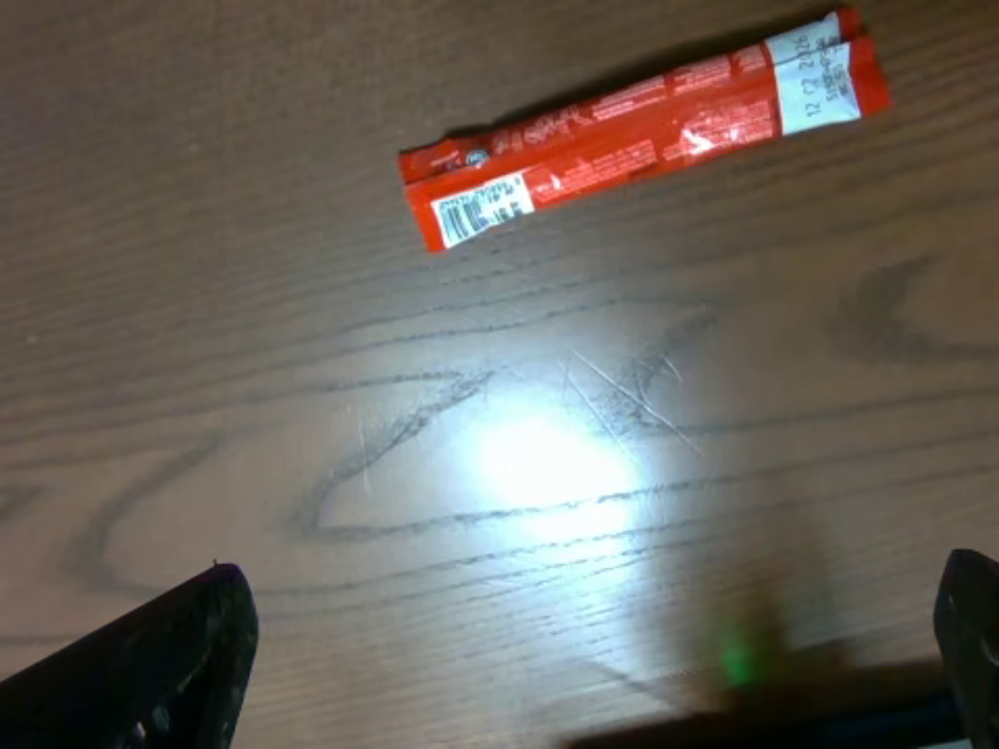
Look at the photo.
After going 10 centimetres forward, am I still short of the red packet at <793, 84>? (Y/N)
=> Y.
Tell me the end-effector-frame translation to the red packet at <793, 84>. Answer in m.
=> Right by 0.064 metres / up by 0.066 metres / forward by 0.155 metres.
